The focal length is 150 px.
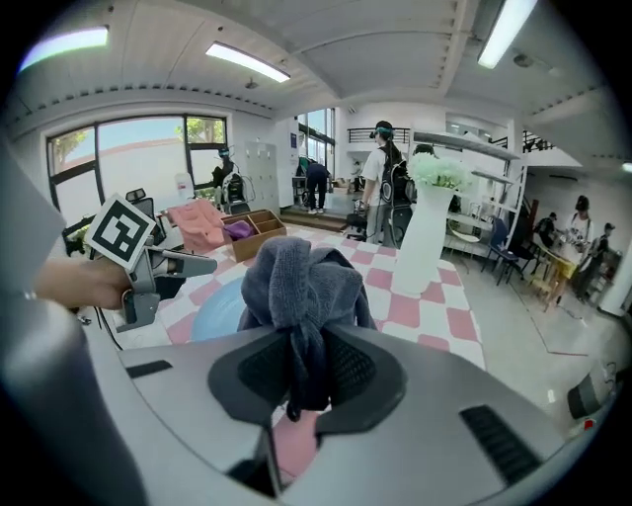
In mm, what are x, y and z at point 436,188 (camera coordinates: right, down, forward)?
(219, -108, 209)

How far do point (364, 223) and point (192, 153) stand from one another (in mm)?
3490

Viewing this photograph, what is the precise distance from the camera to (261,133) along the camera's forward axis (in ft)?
10.003

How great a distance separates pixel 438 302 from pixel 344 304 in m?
0.328

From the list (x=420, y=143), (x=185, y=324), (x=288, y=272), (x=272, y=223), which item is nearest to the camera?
(x=288, y=272)

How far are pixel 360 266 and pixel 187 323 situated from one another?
1.466 feet

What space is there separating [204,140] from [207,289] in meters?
3.631

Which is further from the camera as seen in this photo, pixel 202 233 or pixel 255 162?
pixel 255 162

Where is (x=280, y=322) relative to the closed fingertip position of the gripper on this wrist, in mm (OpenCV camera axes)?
(-11, -12, -29)

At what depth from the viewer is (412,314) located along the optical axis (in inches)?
10.00

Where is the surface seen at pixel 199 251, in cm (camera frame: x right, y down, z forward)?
(-146.1, 2.7, 165.9)

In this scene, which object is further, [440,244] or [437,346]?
[440,244]

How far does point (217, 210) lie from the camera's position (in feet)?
6.362

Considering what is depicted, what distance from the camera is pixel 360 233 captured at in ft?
8.017

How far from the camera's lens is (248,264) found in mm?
433

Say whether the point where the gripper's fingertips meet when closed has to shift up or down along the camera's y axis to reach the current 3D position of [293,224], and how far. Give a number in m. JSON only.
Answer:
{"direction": "up", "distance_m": 0.603}

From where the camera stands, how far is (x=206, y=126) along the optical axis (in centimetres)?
216.7

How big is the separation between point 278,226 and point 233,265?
21.2 centimetres

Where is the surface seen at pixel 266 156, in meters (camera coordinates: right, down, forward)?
(-1.085, -2.136, 3.037)

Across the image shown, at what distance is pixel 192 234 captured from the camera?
1.496m

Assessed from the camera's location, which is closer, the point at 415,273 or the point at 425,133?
the point at 415,273

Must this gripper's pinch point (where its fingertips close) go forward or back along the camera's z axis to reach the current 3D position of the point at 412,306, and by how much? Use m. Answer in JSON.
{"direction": "forward", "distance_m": 0.165}

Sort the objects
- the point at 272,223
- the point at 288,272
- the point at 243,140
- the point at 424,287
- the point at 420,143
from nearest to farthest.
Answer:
the point at 288,272
the point at 424,287
the point at 272,223
the point at 420,143
the point at 243,140

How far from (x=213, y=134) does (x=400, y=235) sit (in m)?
3.923

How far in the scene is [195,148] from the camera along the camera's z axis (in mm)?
2172

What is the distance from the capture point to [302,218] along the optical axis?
336.9 centimetres

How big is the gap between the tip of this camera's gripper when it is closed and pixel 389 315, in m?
0.231
